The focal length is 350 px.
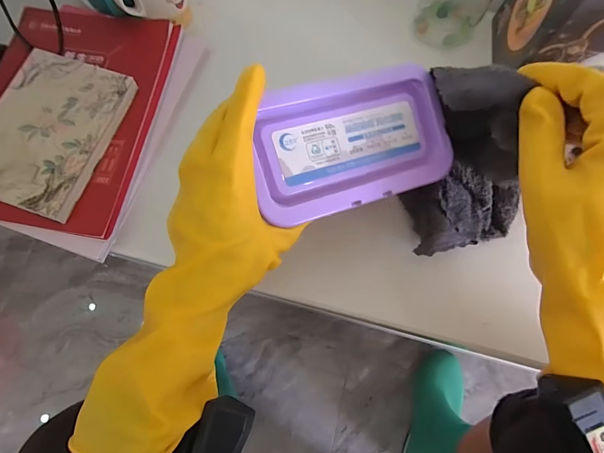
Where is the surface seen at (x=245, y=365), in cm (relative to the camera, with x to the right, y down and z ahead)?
(-12.0, 29.2, 70.8)

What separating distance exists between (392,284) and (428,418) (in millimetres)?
373

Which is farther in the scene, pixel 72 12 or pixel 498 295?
pixel 72 12

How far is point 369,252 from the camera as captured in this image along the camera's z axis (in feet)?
1.349

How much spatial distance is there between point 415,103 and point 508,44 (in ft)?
0.690

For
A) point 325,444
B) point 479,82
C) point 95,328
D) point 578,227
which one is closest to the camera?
point 578,227

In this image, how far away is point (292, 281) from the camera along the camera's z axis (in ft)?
1.301

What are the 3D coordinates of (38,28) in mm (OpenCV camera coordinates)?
(-336, -250, 430)

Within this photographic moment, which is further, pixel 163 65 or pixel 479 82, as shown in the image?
pixel 163 65

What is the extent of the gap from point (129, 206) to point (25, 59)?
0.756 feet

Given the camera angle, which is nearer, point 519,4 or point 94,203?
point 94,203

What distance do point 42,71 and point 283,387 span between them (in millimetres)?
645

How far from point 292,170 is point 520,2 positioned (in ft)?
1.161

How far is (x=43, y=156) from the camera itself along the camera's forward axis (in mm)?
353

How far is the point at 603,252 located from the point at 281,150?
20.8cm

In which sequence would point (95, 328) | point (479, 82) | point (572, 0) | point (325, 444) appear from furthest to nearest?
point (95, 328)
point (325, 444)
point (572, 0)
point (479, 82)

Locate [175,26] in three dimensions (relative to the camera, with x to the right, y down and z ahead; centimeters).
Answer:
(-16.0, -24.8, 43.6)

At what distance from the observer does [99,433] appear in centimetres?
20.2

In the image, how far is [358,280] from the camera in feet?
1.347

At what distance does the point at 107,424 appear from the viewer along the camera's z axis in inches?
7.88

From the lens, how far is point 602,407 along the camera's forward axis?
8.51 inches

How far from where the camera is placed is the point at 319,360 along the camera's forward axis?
706 millimetres

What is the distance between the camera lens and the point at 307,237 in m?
0.403
